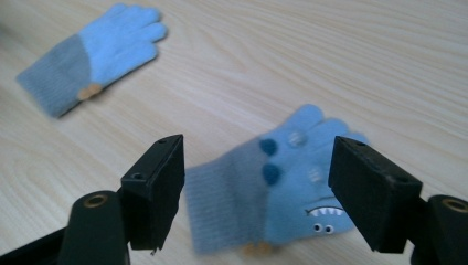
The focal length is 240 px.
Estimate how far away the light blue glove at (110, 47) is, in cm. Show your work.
Actual span ≈ 13.3 cm
Endpoints: (36, 99), (158, 14)
Span in pixels = √((158 − 36)² + (99 − 14)²) = 149 px
Depth = focal length × actual span / span in pixels = 240 × 13.3 / 149 = 21.4 cm
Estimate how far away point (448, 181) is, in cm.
16.2
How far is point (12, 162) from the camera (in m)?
0.191
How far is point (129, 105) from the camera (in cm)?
20.5
